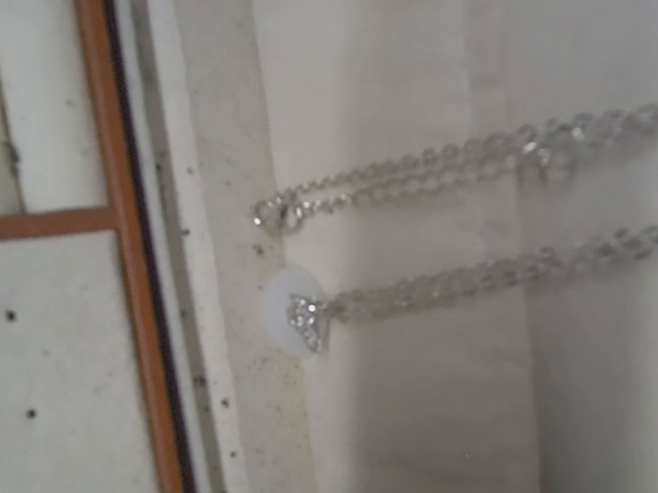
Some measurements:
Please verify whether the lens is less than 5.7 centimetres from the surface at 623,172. Nope.
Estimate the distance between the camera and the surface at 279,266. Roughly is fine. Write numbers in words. Twelve centimetres.
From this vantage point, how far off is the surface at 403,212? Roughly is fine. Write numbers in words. Ten centimetres.
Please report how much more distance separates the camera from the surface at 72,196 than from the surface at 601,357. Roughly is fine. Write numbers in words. Two centimetres.
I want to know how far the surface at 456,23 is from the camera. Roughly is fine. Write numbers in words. Nine centimetres.
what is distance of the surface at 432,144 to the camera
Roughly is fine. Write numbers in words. Ten centimetres.
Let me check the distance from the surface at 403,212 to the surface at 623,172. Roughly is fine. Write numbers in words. Four centimetres.
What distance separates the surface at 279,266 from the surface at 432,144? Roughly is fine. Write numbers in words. Four centimetres.
